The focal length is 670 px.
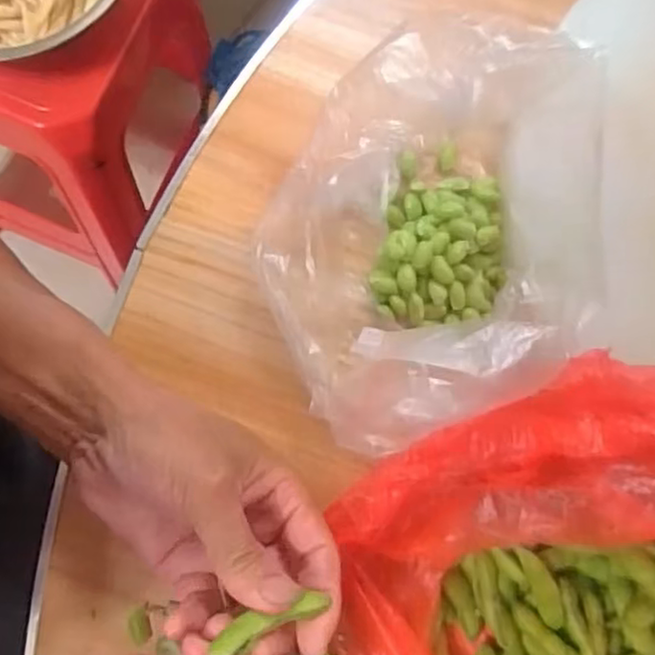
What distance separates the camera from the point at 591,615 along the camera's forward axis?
1.162 feet

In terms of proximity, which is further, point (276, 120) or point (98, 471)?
point (276, 120)

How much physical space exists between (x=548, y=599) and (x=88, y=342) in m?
0.264

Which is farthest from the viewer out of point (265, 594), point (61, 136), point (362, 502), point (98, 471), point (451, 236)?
point (61, 136)

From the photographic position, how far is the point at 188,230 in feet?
1.318

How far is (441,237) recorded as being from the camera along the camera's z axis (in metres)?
0.393

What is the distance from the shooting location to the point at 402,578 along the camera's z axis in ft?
1.095

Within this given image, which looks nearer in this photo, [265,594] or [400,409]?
[265,594]

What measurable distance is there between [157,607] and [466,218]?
10.82 inches

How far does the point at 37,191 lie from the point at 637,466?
3.357 ft

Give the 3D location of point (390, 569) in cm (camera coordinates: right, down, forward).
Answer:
(3.0, 12.0, 33.6)

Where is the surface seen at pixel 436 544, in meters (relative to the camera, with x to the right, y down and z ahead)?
(0.049, 0.101, 0.320)

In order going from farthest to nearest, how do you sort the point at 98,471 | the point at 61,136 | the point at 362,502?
the point at 61,136 → the point at 362,502 → the point at 98,471

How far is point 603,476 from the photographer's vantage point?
306 mm

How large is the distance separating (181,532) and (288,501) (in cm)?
5.4

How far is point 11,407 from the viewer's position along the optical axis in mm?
317

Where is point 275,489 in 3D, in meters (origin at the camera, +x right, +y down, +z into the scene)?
(-0.025, 0.074, 0.305)

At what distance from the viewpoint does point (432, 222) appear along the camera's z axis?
0.400 meters

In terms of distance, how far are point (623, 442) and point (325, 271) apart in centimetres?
17.5

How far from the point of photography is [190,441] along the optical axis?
0.947 feet

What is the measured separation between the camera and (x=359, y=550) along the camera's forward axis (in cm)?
34.2

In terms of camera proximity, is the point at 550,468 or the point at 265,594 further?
the point at 550,468
